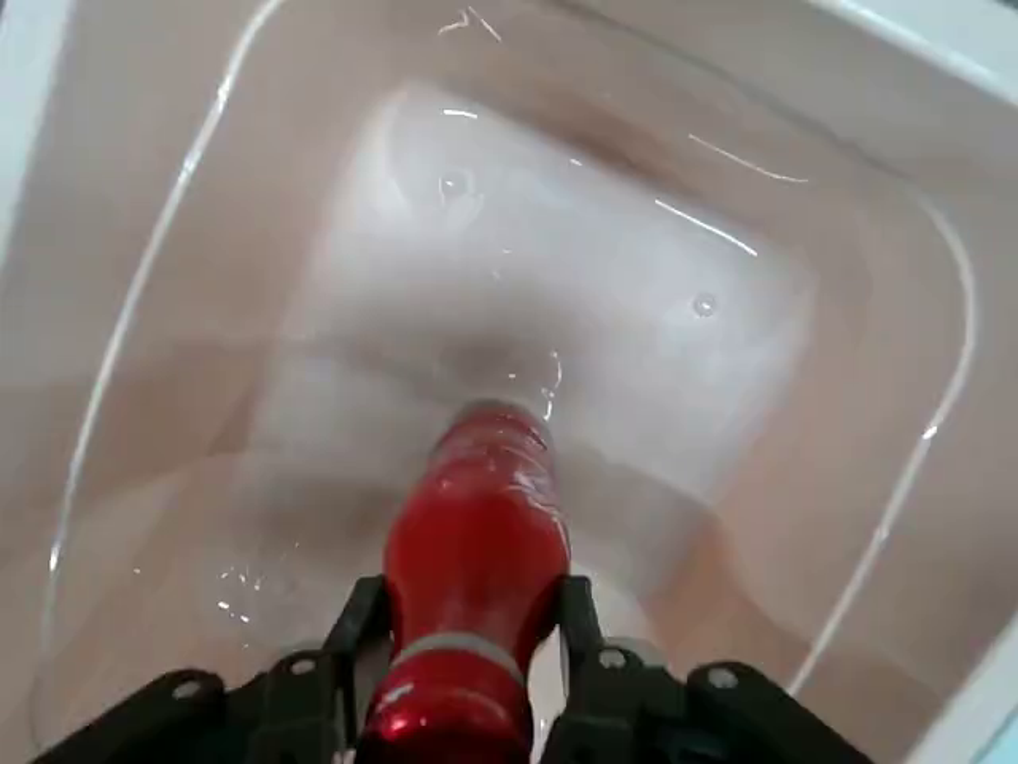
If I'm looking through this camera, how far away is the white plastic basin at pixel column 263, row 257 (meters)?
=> 0.226 m
